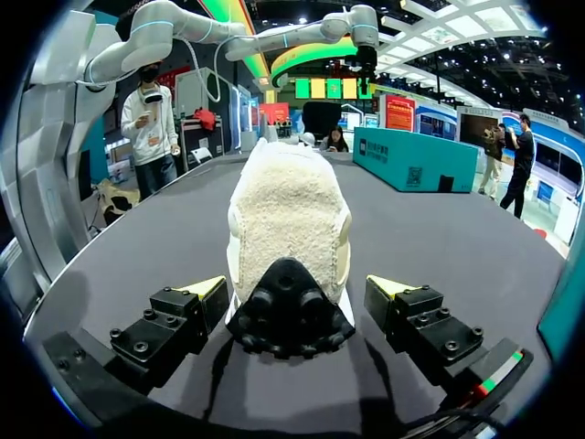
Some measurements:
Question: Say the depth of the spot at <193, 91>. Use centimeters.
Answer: ~369.0 centimeters

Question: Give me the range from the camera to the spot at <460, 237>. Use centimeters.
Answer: ~21.6 centimeters

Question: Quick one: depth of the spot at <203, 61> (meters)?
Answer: ~3.475 meters

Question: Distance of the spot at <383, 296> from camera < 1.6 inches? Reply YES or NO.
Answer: NO

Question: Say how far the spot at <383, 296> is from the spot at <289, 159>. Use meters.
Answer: ~0.075 meters

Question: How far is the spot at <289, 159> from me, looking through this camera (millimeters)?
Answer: ~74 millimeters

